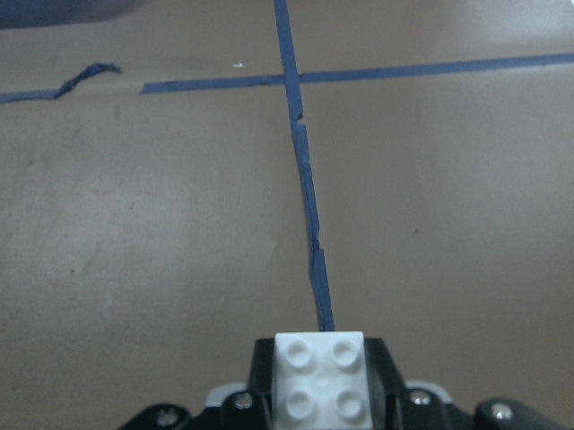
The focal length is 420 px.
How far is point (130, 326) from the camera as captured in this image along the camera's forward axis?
213 millimetres

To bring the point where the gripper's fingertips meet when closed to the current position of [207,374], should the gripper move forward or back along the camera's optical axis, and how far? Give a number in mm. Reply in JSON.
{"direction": "forward", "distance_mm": 42}

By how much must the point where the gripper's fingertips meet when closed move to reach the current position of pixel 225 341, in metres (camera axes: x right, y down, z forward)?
(-0.044, 0.006, 0.050)

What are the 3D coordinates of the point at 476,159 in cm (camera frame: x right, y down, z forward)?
(11.9, -3.5, 26.5)

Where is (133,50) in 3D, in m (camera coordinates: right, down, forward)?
(-0.117, -0.124, 0.313)

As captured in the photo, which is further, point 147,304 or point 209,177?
point 209,177

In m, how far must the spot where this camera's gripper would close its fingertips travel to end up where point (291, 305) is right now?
0.060

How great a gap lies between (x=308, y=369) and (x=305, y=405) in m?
0.012

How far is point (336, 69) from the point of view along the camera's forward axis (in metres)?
0.302

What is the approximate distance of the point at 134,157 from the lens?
264 millimetres

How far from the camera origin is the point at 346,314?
0.711 ft

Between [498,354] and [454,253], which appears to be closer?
[498,354]

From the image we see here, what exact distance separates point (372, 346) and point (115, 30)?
1.006 ft

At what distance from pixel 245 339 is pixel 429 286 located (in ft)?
0.332

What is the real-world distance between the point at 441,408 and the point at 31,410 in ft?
0.611

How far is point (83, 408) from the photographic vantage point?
19.5cm

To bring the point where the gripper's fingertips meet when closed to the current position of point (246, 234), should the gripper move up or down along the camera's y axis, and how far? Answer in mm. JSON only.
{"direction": "up", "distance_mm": 47}

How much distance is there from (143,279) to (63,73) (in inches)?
7.02

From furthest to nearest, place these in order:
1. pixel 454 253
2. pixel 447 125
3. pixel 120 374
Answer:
1. pixel 447 125
2. pixel 454 253
3. pixel 120 374

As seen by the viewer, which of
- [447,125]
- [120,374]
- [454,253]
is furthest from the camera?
[447,125]

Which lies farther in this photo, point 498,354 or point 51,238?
point 51,238

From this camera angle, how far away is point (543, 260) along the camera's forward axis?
23.2 centimetres

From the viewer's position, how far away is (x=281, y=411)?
140mm

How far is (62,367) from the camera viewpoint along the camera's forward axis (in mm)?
203

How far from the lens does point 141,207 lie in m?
0.247

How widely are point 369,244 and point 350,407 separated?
11.0cm

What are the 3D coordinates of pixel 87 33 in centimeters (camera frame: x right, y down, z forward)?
(-15.6, -14.1, 32.2)
